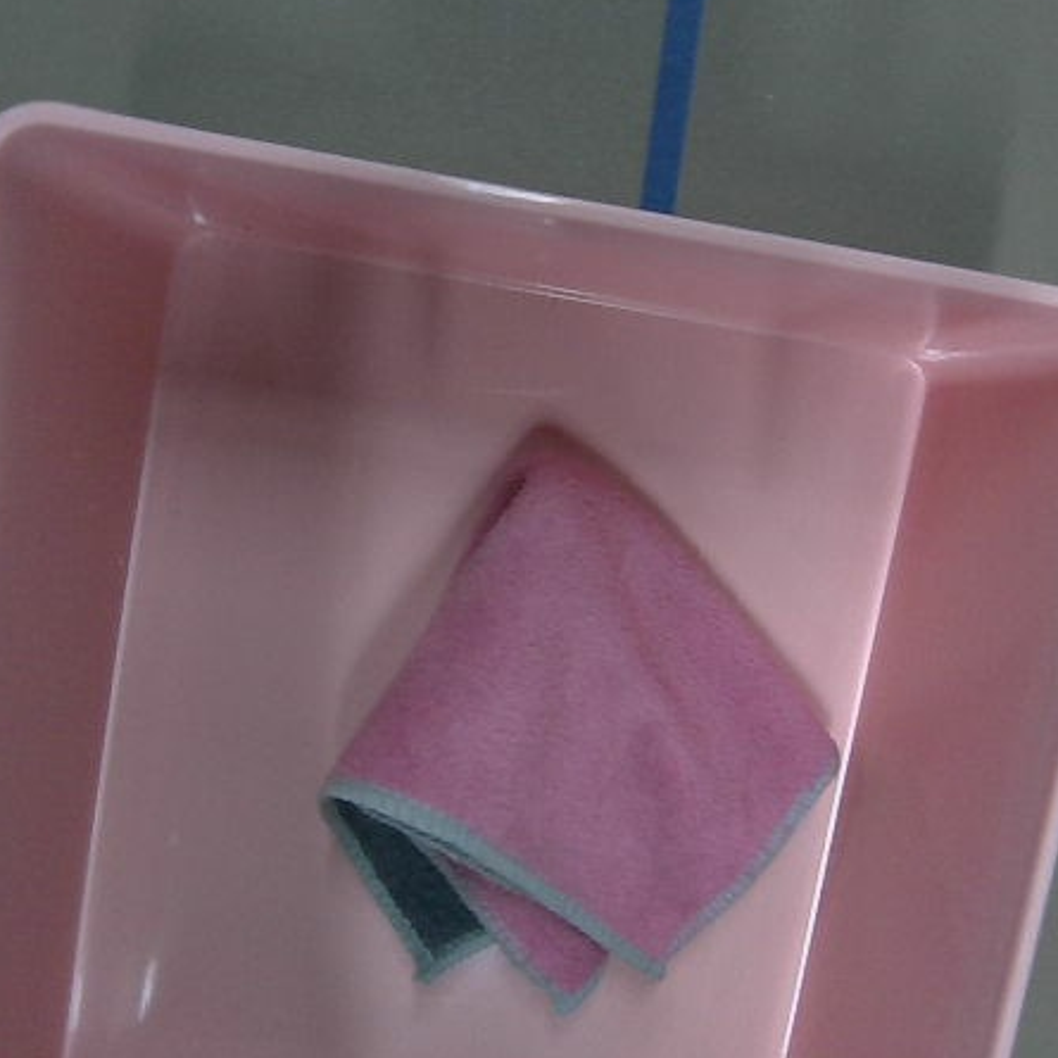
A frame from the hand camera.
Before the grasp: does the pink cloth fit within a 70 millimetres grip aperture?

No

